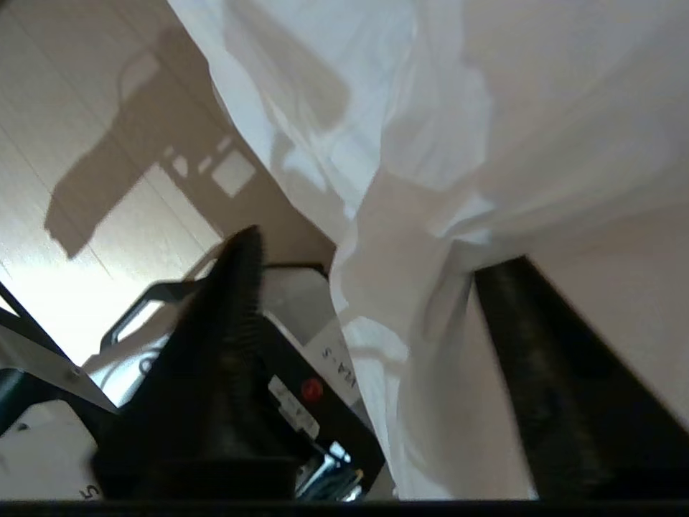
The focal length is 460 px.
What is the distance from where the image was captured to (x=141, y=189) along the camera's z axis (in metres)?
1.047

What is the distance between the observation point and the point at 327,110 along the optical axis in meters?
0.314

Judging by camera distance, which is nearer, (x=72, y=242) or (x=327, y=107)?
(x=327, y=107)

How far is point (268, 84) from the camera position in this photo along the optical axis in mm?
336

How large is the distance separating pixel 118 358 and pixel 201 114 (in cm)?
57.1

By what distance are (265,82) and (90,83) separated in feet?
3.269

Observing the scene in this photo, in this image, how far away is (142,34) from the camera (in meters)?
1.076

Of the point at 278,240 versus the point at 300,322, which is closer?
the point at 300,322

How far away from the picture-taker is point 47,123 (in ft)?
3.702

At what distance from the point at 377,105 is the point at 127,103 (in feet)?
3.213

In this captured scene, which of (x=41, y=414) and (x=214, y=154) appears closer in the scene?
(x=41, y=414)

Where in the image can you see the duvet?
(518, 129)

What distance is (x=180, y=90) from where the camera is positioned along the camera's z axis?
103.9cm

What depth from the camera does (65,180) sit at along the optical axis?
110.3cm

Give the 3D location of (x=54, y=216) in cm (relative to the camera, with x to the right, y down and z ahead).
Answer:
(-70.8, -10.3, 110.3)

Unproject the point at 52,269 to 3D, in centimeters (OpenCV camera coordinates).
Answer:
(-71.0, 2.6, 109.5)

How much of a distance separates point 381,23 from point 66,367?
1.117ft

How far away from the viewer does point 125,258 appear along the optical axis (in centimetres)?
104.4
